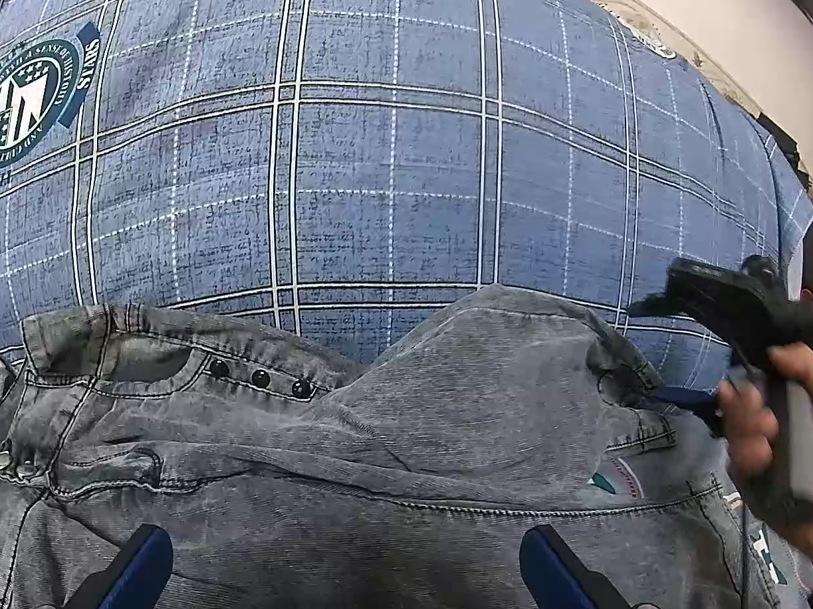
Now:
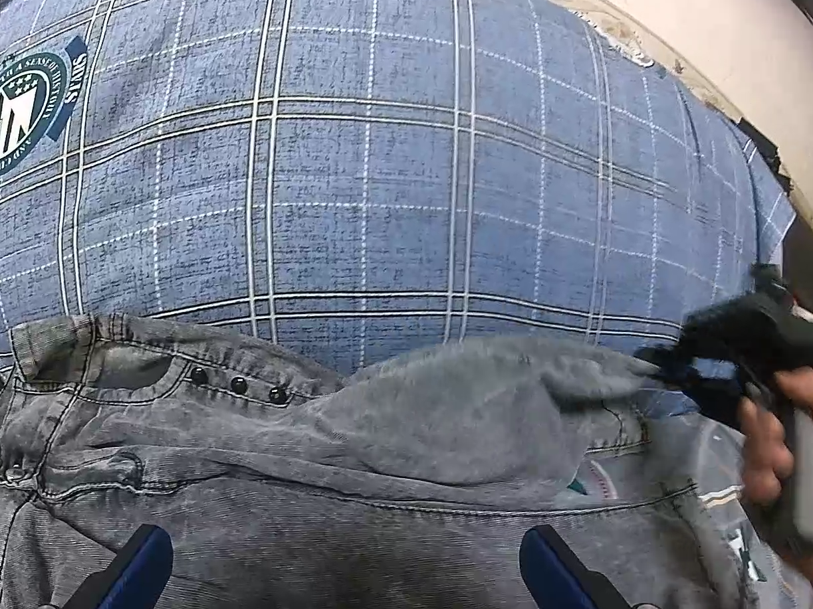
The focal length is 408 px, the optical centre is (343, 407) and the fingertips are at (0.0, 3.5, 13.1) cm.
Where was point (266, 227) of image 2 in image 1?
[289, 214]
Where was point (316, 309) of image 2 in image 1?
[341, 300]
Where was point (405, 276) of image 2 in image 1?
[433, 266]
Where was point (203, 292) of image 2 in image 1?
[223, 281]
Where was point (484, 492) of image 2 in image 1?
[514, 489]
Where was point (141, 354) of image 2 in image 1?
[159, 345]
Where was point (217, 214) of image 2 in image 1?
[237, 201]
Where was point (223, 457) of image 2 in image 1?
[246, 453]
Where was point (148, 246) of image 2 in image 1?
[166, 233]
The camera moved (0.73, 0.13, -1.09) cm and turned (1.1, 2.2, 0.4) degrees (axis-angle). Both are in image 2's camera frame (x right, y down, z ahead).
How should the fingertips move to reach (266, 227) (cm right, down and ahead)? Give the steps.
Same point in image 1: (289, 214)
Lens distortion: too large to triangulate
Estimated depth ≈ 28.3 cm
Right of the camera ≈ -5.9 cm
Down from the camera ≈ -13.6 cm
Offset = (right, down, depth) - fingertips = (-5.9, -13.6, 28.3) - (0.0, 3.5, 13.1) = (-5.9, -17.1, 15.2) cm
Is that point where the fingertips would close? no
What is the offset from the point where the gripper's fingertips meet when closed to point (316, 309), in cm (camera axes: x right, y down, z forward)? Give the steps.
Same point in image 1: (341, 300)
Lens distortion: small
Without the rotation = (341, 300) rotated by (-1.1, -2.2, -0.4) degrees = (325, 308)
Disparity in x = 325 - 316 = 9 px, too small to triangulate
Estimated depth ≈ 31.7 cm
Right of the camera ≈ -2.2 cm
Down from the camera ≈ -7.8 cm
Offset = (right, down, depth) - fingertips = (-2.2, -7.8, 31.7) - (0.0, 3.5, 13.1) = (-2.2, -11.3, 18.6) cm
Is that point where the fingertips would close? no
